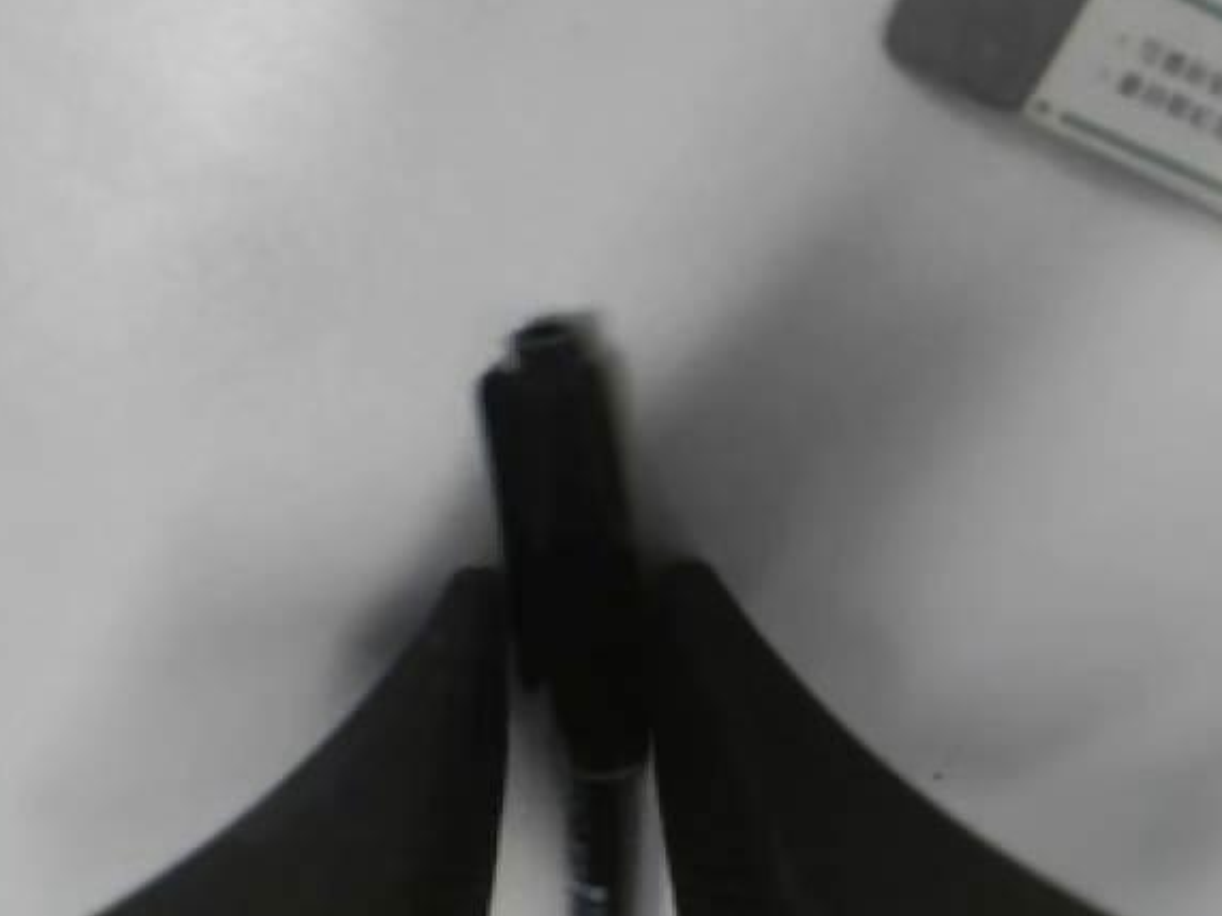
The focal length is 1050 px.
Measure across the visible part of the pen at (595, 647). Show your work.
True size: about 1.5 cm
Opposite edges: (516, 659), (646, 641)
Size in the image = sqrt((646 - 516)^2 + (659 - 641)^2) = 131 px
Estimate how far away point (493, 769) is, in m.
0.105
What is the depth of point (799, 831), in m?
0.070
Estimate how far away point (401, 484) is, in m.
0.112
